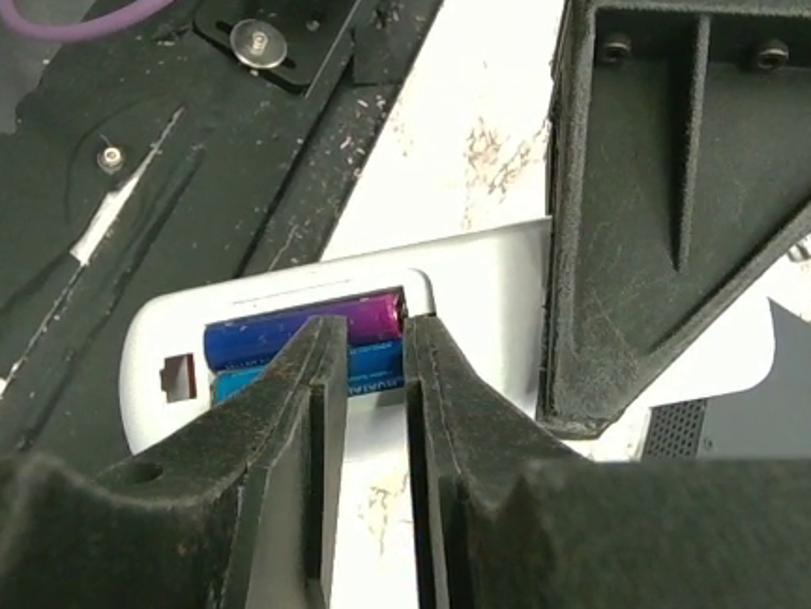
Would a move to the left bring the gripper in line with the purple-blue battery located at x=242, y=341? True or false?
True.
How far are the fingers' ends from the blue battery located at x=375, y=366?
0.6 cm.
